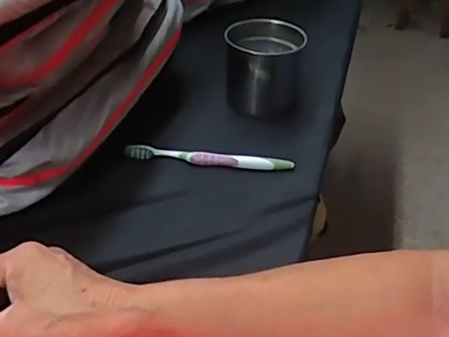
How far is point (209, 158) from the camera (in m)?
0.538
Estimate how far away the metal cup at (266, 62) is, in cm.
64.7
